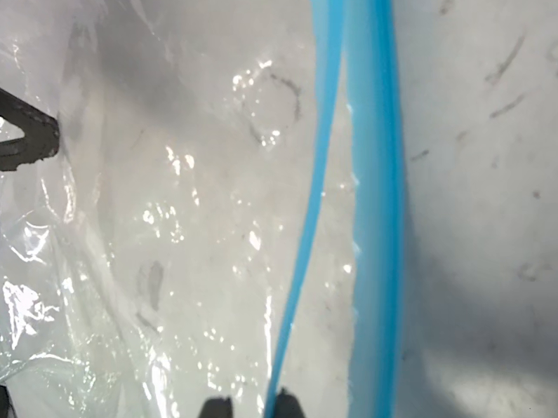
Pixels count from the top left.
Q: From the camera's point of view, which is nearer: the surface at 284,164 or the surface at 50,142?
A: surface at 284,164
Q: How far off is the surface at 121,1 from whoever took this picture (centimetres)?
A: 17.1
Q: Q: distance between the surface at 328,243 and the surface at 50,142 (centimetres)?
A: 14.7
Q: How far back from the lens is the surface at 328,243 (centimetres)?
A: 11.5
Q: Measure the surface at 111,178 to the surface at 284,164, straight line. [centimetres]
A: 9.9
